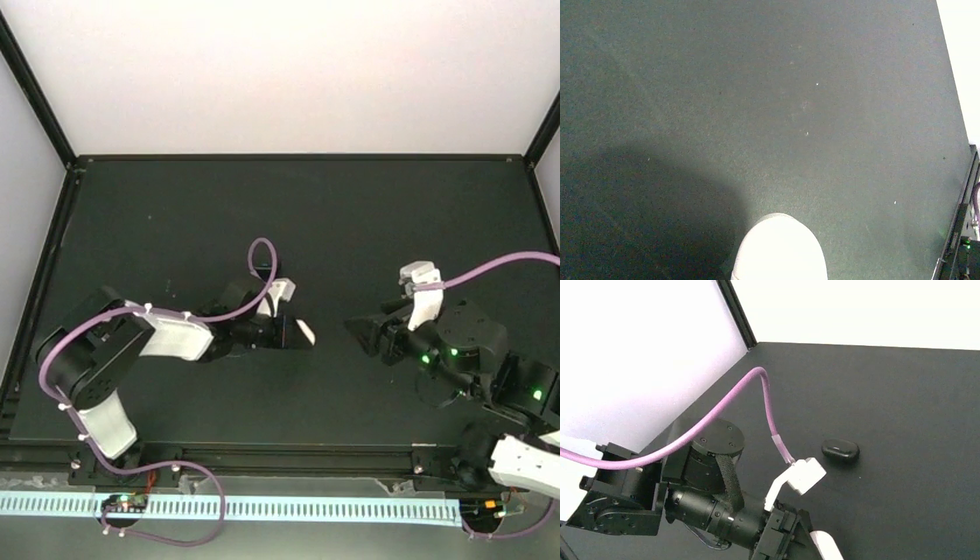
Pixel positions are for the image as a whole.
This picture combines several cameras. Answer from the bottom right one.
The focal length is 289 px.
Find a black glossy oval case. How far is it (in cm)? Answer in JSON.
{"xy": [840, 450], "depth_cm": 46.8}
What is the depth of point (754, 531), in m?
0.296
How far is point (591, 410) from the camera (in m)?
0.644
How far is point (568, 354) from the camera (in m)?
0.592
